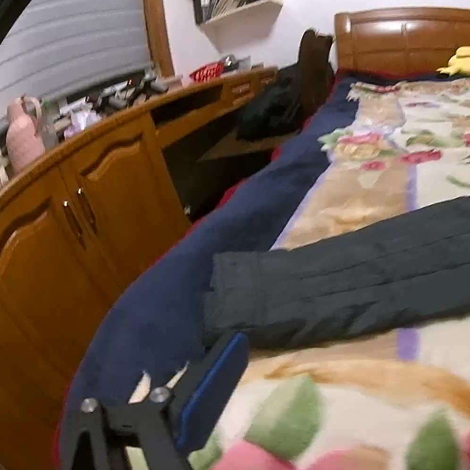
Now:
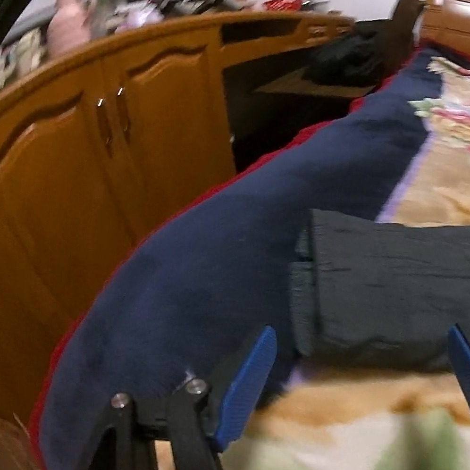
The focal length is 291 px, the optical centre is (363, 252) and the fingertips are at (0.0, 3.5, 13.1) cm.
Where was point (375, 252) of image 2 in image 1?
[255, 273]
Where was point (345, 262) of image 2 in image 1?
[233, 284]
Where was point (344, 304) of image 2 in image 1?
[230, 312]
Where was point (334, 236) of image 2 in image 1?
[228, 269]
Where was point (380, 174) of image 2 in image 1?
[276, 213]
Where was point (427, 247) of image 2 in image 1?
[298, 260]
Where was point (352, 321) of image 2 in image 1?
[234, 319]
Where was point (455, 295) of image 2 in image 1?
[311, 288]
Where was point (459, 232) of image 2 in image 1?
[331, 241]
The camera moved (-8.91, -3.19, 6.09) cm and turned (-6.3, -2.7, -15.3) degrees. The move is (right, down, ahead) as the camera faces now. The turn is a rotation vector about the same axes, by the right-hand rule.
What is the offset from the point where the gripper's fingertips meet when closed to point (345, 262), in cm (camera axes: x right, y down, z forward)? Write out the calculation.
Match in image 1: (233, 284)
Lens distortion: too large to triangulate
Depth ≈ 17.3 cm
Right of the camera = (x - centre x) · depth / focal length = (345 - 363) · 17.3 / 291 = -1.1 cm
Down from the camera = (y - centre y) · depth / focal length = (262 - 252) · 17.3 / 291 = 0.6 cm
Offset = (right, down, depth) - fingertips = (-1.1, 0.6, 17.3) - (0.0, 3.5, 13.1) = (-1.1, -2.9, 4.2) cm
Between the fingers? no
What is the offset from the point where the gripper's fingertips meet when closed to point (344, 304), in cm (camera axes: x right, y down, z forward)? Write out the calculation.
Match in image 1: (230, 312)
Lens distortion: too large to triangulate
Depth ≈ 14.9 cm
Right of the camera = (x - centre x) · depth / focal length = (344 - 363) · 14.9 / 291 = -1.0 cm
Down from the camera = (y - centre y) · depth / focal length = (304 - 252) · 14.9 / 291 = 2.7 cm
Offset = (right, down, depth) - fingertips = (-1.0, 2.7, 14.9) - (0.0, 3.5, 13.1) = (-1.0, -0.8, 1.8) cm
Between the fingers? no
